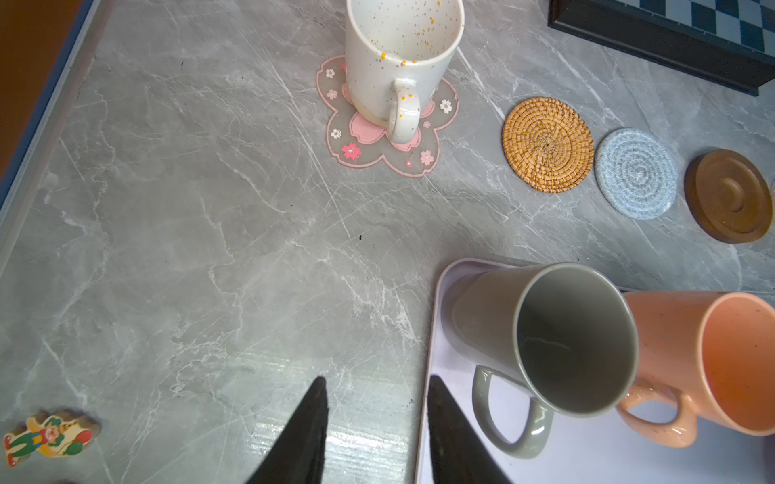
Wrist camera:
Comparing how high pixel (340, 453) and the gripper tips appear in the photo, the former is lower.
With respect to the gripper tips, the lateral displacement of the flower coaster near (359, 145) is 1.5 centimetres left.
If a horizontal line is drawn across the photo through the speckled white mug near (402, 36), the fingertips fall below it.
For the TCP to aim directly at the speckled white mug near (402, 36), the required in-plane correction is 2.8 centimetres right and 13.4 centimetres up.
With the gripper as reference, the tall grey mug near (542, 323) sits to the right.
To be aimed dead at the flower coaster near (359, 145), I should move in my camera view up.
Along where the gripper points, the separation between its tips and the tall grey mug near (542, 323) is 11.2 centimetres.
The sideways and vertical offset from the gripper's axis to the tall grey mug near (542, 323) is 14.1 centimetres right and 7.6 centimetres down.
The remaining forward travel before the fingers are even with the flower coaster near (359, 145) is 23.0 centimetres.
